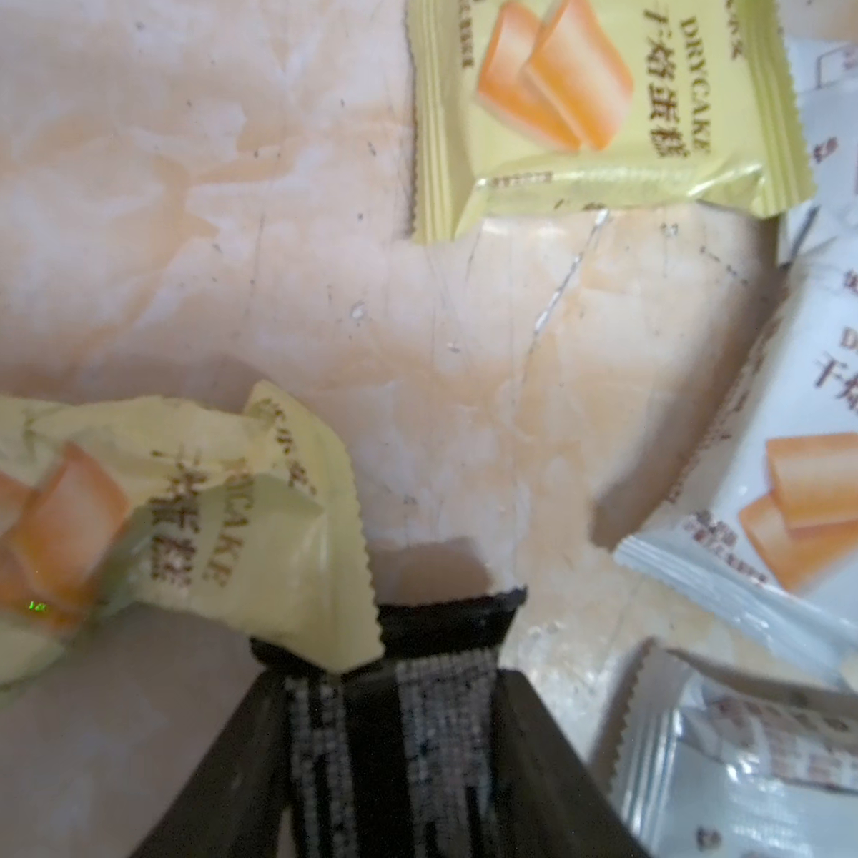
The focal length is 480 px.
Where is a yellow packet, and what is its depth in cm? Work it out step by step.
Pixel: (583, 102)
Opposite edges: (417, 121), (796, 109)
Size in the image = sqrt((796 - 417)^2 + (121 - 109)^2) = 379 px
Actual size ≈ 8.0 cm
Depth = focal length * actual size / size in the image = 480 * 8.0 / 379 = 10.1 cm
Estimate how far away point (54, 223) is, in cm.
9.9
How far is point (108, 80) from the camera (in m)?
0.102
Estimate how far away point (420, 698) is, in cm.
8.5
